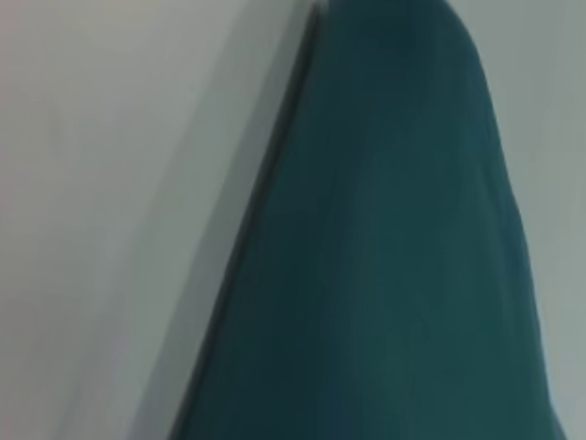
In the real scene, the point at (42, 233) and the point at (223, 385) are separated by 5cm, point to point.
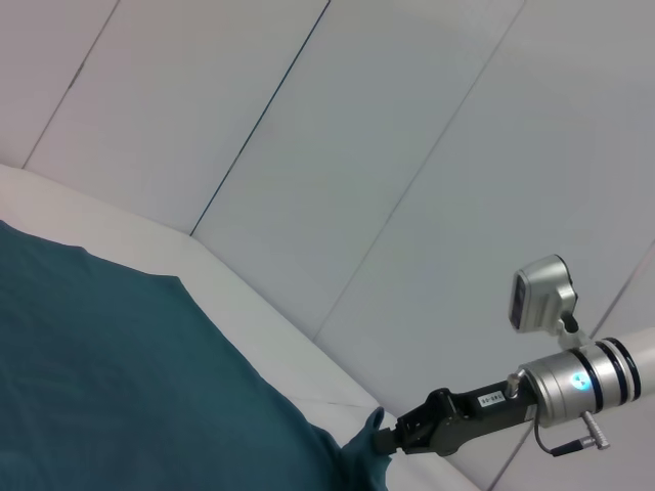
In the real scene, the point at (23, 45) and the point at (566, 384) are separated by 85cm, point to point.
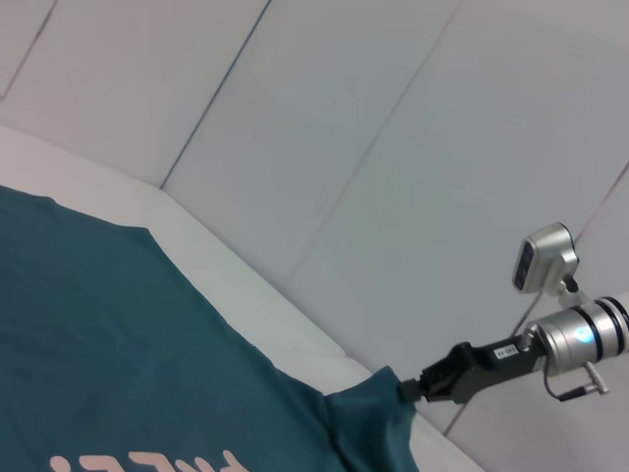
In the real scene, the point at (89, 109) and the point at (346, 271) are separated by 54cm, point to point.
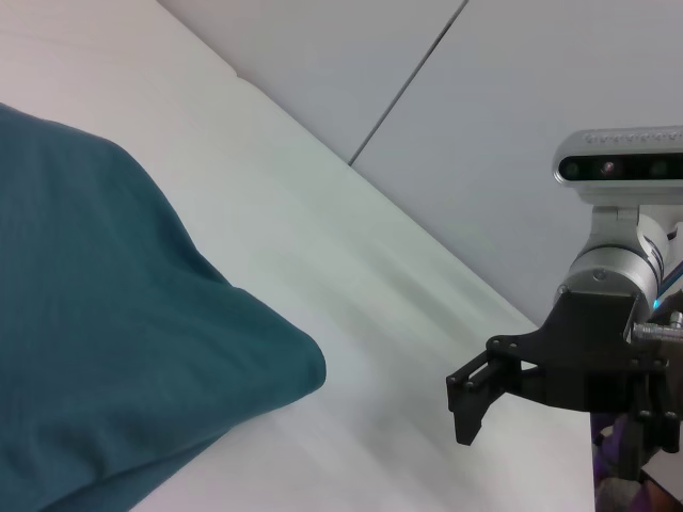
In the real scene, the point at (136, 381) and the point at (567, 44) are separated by 67cm, point to point.
